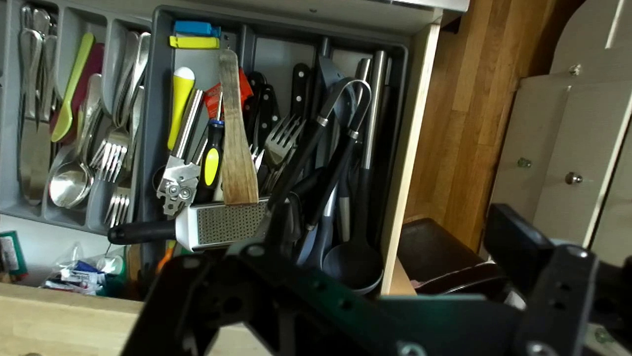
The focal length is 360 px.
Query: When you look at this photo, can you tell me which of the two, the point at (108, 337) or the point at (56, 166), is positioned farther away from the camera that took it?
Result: point at (56, 166)
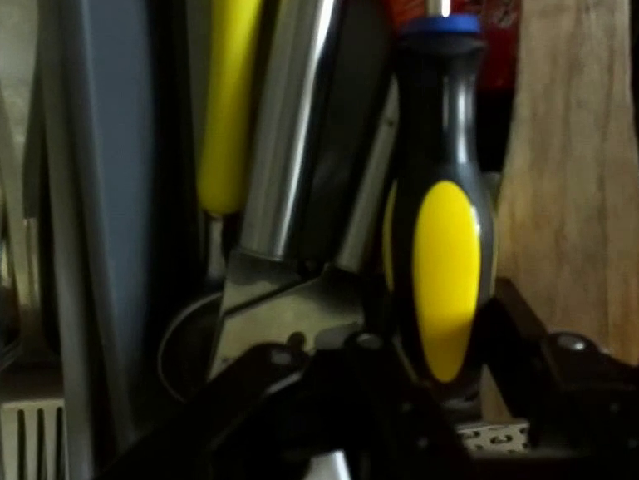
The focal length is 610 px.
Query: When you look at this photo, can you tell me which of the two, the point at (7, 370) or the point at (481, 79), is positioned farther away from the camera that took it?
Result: point at (7, 370)
